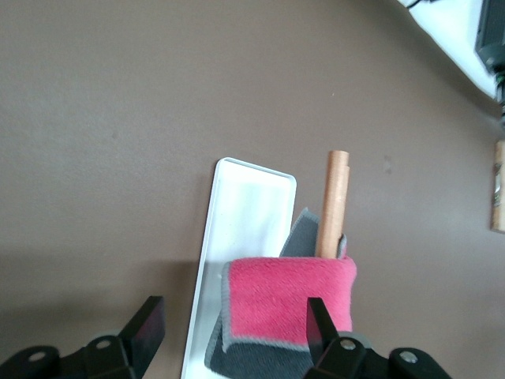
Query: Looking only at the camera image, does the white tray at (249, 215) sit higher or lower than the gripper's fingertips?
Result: higher
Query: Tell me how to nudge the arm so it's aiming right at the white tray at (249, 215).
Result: 4 millimetres to the right, then 23 millimetres up
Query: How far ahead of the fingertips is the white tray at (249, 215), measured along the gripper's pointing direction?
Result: 176 millimetres
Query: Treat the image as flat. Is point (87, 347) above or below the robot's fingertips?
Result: below
